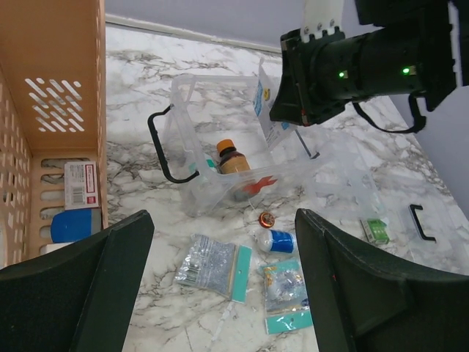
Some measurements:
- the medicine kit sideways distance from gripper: Left 0.021 metres
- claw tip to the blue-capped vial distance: 0.285 metres
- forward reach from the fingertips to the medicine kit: 0.138 metres
